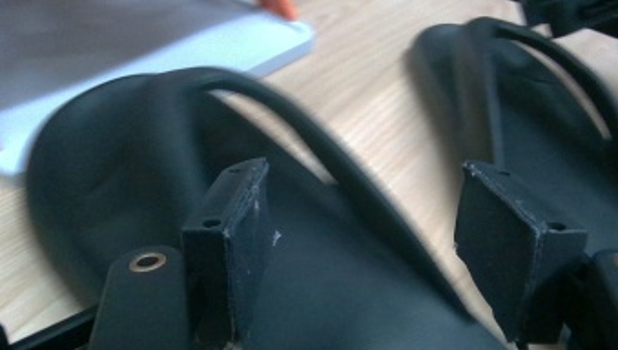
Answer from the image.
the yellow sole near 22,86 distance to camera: yellow sole not found
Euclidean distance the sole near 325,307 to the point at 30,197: 0.145 metres
